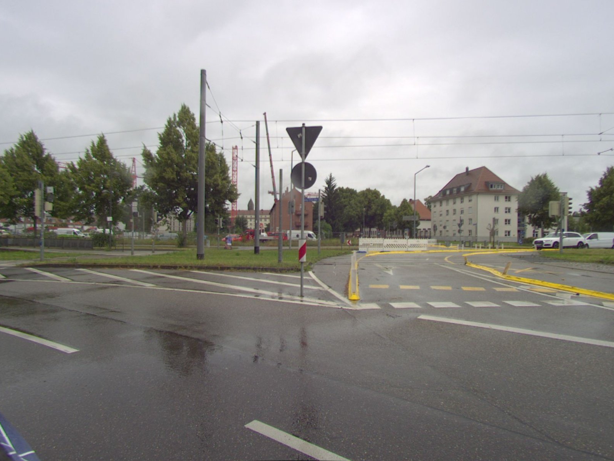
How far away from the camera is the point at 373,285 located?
9.65 m

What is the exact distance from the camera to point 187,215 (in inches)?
1634

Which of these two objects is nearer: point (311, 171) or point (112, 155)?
point (311, 171)

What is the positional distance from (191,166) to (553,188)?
5777 cm

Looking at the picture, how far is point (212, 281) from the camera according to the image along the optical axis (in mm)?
10896

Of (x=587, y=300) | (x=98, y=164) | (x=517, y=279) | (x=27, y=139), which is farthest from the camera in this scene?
(x=27, y=139)

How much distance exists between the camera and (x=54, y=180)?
145ft

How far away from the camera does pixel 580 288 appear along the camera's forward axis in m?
8.50

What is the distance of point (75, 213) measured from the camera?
4353 centimetres

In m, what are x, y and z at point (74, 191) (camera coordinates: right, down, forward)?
(-26.82, -4.31, 43.52)

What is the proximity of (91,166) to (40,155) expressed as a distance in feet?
32.8

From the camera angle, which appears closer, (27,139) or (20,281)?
(20,281)

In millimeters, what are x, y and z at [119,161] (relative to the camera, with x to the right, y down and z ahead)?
(-21713, -7690, 43800)

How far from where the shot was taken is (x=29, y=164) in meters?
42.3

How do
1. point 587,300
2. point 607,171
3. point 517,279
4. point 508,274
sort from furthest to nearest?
1. point 607,171
2. point 508,274
3. point 517,279
4. point 587,300

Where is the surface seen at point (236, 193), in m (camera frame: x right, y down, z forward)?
(-8.26, -4.18, 44.35)

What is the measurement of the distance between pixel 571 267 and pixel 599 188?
51218 millimetres

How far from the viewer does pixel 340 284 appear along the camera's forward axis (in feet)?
31.8

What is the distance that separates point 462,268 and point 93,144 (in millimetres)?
42811

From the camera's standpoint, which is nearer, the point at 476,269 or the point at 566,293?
the point at 566,293

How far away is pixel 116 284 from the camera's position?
1046cm

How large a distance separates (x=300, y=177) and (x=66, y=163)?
138 ft

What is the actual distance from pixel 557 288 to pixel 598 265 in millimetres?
6526
